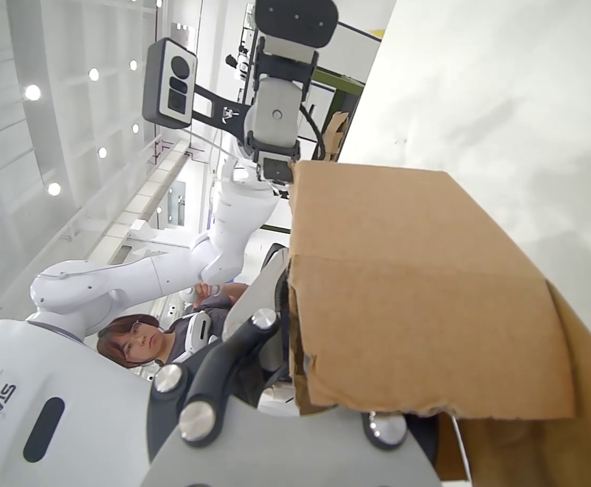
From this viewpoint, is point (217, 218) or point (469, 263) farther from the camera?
point (217, 218)

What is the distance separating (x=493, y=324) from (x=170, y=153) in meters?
7.62

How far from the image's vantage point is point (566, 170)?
0.513 ft

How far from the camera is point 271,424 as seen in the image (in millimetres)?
59

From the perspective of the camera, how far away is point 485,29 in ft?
0.75

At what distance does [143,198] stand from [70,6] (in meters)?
3.57

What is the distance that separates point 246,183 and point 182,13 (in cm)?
783.1

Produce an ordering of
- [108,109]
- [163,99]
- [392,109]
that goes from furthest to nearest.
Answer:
[108,109]
[392,109]
[163,99]

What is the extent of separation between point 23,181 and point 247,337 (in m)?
5.78

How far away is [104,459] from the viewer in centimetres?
28.7

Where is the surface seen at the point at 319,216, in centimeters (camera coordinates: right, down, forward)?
(0.8, -1.0, 9.0)

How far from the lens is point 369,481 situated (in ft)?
0.15

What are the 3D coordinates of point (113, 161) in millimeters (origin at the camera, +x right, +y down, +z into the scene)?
(-4032, -1827, 5529)

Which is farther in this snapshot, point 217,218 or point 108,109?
point 108,109

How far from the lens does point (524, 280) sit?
71 millimetres

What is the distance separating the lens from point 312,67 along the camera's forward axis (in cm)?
20.1

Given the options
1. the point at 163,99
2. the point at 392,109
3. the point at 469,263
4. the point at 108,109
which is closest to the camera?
the point at 469,263

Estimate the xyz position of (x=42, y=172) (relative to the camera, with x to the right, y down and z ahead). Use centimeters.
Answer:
(-429.1, -120.1, 409.7)

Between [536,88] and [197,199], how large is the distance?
664.4cm

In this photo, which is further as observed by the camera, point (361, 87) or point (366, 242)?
point (361, 87)

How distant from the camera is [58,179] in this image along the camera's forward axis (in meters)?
4.38

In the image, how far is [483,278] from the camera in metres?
0.07

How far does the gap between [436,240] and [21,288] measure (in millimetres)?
5848
